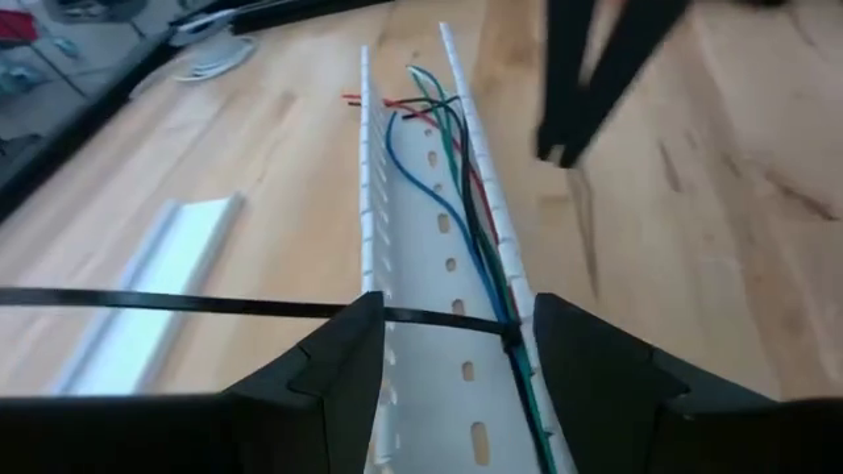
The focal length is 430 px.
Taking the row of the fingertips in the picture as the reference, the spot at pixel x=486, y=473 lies below it.
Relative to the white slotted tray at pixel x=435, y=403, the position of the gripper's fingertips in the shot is higher.
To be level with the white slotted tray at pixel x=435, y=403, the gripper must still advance 2.6cm.
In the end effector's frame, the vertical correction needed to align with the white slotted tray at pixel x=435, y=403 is 5.1cm down.
